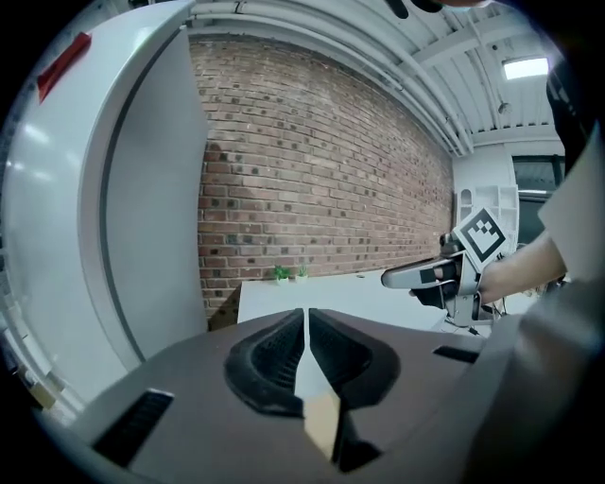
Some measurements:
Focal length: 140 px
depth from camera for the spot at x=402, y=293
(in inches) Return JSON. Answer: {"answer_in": 25.7}
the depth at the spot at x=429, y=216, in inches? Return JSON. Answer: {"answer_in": 52.1}
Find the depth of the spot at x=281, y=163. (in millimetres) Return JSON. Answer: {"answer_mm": 684}
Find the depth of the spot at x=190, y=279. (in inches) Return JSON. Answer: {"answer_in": 17.6}
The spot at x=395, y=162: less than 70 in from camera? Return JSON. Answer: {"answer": true}
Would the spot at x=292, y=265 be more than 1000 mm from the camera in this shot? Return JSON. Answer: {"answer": false}
